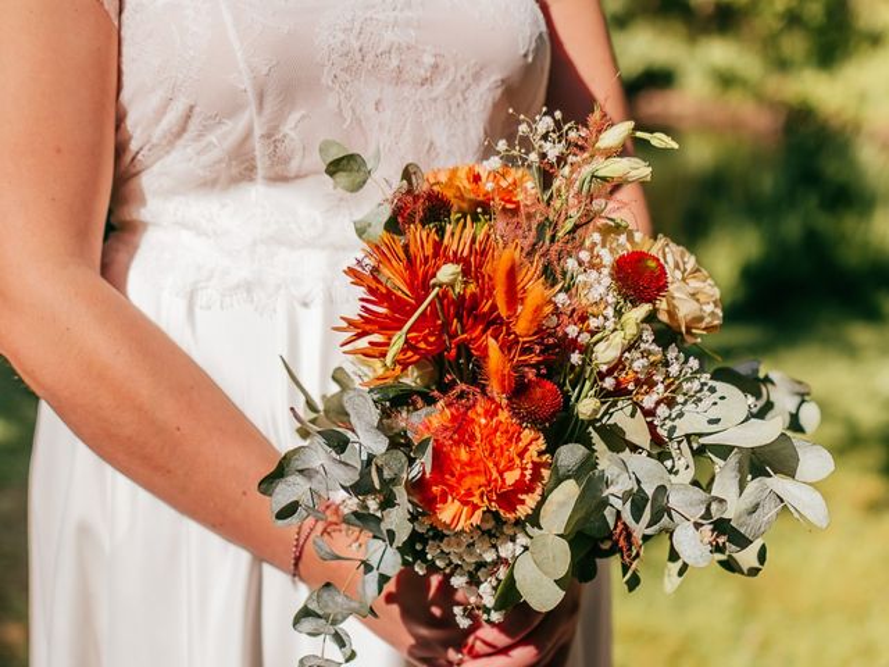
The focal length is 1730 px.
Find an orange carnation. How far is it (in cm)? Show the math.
Location: (481, 464)
Endpoints: (414, 491), (543, 439)
Size in pixels = √((543 - 414)² + (491 - 439)²) = 139 px
True size ≈ 7.4 cm
Depth = focal length · true size / size in pixels = 1730 · 7.4 / 139 = 92.1 cm
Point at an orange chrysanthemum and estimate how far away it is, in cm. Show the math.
Location: (453, 307)
Endpoints: (364, 296), (550, 305)
Size in pixels = √((550 - 364)² + (305 - 296)²) = 186 px
True size ≈ 10.0 cm
Depth = focal length · true size / size in pixels = 1730 · 10.0 / 186 = 93.0 cm
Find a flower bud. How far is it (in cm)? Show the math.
Location: (622, 170)
Endpoints: (592, 170), (650, 170)
Size in pixels = 650 - 592 = 58 px
True size ≈ 3.2 cm
Depth = focal length · true size / size in pixels = 1730 · 3.2 / 58 = 95.4 cm
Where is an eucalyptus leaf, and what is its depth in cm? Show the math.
Location: (748, 434)
Endpoints: (700, 442), (782, 427)
Size in pixels = √((782 - 700)² + (442 - 427)²) = 83 px
True size ≈ 4.7 cm
Depth = focal length · true size / size in pixels = 1730 · 4.7 / 83 = 98.0 cm
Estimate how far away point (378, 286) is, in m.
0.934
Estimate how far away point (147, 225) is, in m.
1.132
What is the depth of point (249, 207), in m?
1.113
